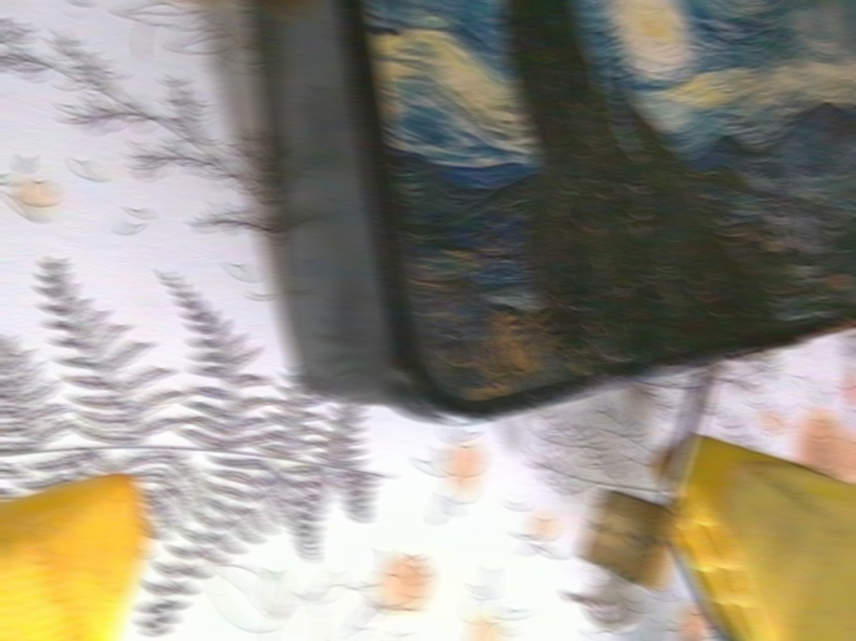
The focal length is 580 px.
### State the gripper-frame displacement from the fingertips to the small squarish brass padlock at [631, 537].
Expressed in the hand's own frame, the displacement to the small squarish brass padlock at [631, 537] is 6.9 centimeters right, 8.9 centimeters down and 6.8 centimeters forward.

